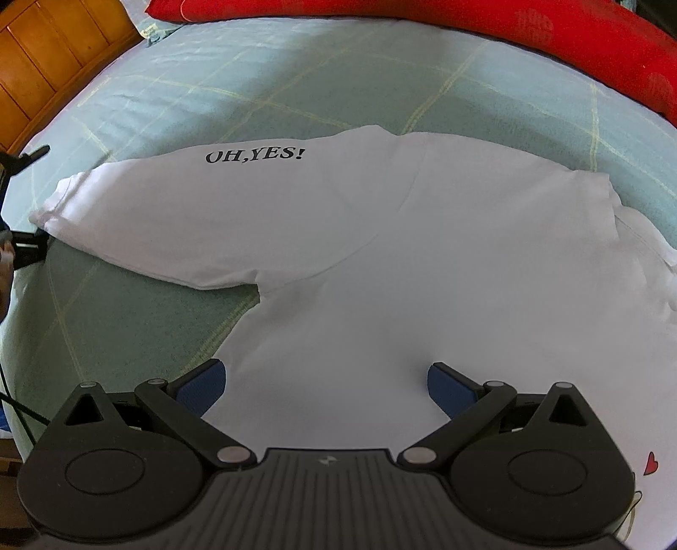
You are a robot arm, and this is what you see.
Range to point (179, 188)? Measure in mm. Tell me briefly. -> Close to 243 millimetres.
Which one's nearer, the white T-shirt at (381, 253) or the pale teal checked blanket at (253, 85)? Tell me briefly. -> The white T-shirt, it seems.
Work out whether point (181, 174) or point (591, 304) is the more distant one. Answer in a sentence. -> It would be point (181, 174).
Point (309, 26): more than 200 millimetres from the lens or not? (yes/no) -> Yes.
From this vantage point, how far off is point (361, 63)? Measure in mm. Answer in a sentence. -> The camera is 289 millimetres from point (361, 63).
What distance separates point (566, 245) from the camera? Measure in mm. Answer in a sentence. -> Its depth is about 153 millimetres.
